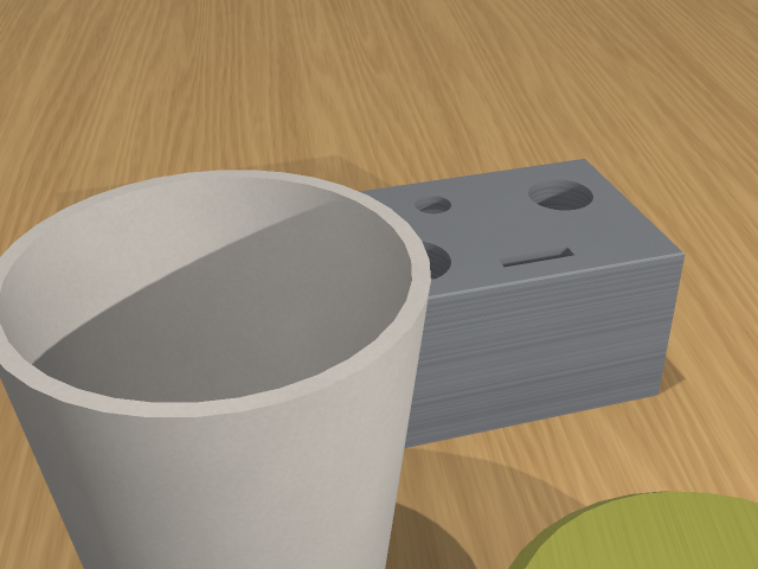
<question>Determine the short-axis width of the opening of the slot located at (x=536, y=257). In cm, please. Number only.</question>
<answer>0.4</answer>
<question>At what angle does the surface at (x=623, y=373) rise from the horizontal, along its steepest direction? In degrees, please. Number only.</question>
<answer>90</answer>
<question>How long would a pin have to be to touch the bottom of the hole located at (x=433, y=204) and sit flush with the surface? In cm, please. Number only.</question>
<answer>0.4</answer>
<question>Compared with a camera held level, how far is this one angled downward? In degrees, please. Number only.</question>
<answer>34</answer>
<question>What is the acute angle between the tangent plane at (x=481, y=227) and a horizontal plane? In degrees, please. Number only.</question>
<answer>0</answer>
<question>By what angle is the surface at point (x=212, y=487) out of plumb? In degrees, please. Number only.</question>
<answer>6</answer>
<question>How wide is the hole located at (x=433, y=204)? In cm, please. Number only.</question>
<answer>1.0</answer>
